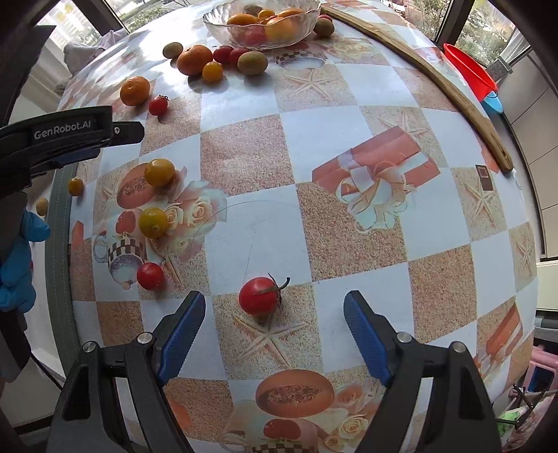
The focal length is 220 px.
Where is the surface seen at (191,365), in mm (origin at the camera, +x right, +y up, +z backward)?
(-59, -91, -127)

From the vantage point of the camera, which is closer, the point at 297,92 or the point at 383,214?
the point at 383,214

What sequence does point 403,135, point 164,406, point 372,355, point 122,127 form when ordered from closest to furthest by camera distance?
1. point 164,406
2. point 372,355
3. point 122,127
4. point 403,135

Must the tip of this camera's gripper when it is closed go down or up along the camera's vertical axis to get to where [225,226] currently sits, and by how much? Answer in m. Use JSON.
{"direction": "up", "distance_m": 0.044}

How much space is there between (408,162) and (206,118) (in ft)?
0.54

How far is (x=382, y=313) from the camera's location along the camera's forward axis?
4.66 inches

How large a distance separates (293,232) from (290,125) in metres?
0.08

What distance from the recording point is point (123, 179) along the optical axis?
15.8cm

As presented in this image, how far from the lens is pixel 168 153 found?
0.15m

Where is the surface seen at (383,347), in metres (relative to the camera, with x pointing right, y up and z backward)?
(0.042, -0.042, -0.066)

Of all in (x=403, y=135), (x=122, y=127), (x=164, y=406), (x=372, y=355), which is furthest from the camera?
(x=403, y=135)

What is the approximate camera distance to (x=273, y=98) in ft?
0.49

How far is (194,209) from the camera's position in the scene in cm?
14.3

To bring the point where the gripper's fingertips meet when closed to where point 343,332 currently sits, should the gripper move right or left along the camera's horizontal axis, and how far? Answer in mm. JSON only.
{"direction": "right", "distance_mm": 42}

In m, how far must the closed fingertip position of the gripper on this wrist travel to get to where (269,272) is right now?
0.02

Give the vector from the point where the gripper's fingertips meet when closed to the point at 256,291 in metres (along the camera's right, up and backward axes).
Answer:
(-0.011, 0.007, 0.015)

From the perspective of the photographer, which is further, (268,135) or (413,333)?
(268,135)

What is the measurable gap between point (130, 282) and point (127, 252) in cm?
2.5

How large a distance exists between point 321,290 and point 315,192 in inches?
2.41

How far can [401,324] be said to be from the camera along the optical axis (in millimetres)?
115

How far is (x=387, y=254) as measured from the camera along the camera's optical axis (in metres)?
0.12

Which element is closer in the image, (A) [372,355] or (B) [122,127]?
(A) [372,355]

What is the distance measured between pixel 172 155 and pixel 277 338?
0.16 meters

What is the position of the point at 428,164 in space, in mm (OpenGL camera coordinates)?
(120, 57, -127)

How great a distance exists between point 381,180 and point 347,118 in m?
0.06

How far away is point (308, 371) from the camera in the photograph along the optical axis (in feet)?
0.39

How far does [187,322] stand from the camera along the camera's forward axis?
0.09m
